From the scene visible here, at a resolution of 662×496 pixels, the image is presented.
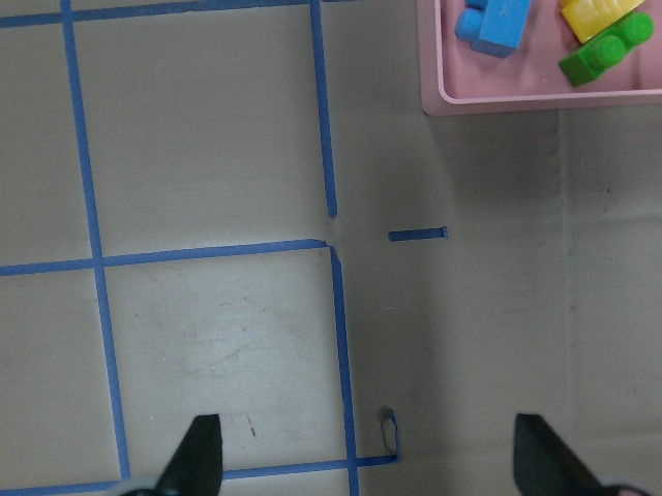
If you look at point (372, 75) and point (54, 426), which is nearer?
point (372, 75)

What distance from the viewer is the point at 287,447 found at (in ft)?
1.708

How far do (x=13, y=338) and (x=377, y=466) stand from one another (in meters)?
0.418

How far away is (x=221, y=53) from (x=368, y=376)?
14.46 inches

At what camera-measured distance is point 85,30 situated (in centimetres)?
48.8

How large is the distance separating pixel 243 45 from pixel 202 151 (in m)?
0.114

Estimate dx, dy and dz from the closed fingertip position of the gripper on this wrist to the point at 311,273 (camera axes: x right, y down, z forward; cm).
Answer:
(-3.5, -3.3, 34.2)

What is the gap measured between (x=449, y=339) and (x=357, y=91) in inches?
10.73

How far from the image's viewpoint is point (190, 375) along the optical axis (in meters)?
0.517

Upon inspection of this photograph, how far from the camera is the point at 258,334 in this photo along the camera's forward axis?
1.674 feet

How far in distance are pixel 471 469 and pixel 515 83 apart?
1.330 ft

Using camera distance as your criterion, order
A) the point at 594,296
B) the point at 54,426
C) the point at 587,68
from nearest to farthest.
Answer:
the point at 587,68 → the point at 594,296 → the point at 54,426

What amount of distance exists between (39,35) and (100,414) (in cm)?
40.6

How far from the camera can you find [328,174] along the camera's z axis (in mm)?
492

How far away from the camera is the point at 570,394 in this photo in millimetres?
503

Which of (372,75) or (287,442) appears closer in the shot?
(372,75)

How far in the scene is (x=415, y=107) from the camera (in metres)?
0.484

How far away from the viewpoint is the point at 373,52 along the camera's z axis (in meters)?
0.480

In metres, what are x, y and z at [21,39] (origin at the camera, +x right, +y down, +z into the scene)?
(-0.322, -0.217, 0.492)

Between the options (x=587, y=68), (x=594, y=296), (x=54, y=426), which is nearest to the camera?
(x=587, y=68)

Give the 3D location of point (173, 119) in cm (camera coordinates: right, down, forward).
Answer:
(-16.5, -13.4, 49.3)

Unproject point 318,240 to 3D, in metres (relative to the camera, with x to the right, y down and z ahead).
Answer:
(-0.016, -0.010, 0.499)

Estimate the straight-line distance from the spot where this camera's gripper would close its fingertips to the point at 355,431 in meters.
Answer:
0.382

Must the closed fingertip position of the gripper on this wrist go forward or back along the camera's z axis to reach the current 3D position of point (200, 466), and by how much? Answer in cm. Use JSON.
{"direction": "back", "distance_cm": 3.7}

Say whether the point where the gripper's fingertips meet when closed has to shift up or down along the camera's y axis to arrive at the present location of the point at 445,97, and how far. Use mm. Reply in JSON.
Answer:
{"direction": "up", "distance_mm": 195}

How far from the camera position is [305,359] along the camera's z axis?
51.1 centimetres
